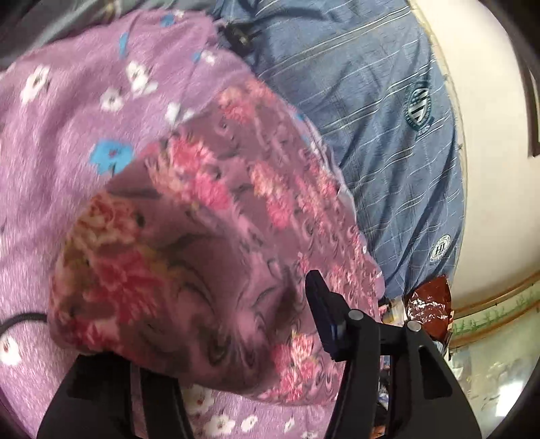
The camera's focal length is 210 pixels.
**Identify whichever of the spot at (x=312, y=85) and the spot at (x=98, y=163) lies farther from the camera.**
the spot at (x=312, y=85)

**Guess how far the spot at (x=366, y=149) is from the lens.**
360 mm

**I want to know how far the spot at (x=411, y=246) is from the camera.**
500 mm

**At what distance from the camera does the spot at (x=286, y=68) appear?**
281 mm

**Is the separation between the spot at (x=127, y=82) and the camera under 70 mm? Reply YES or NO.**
NO

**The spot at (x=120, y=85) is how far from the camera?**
90 mm

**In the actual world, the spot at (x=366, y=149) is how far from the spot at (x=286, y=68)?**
219 mm

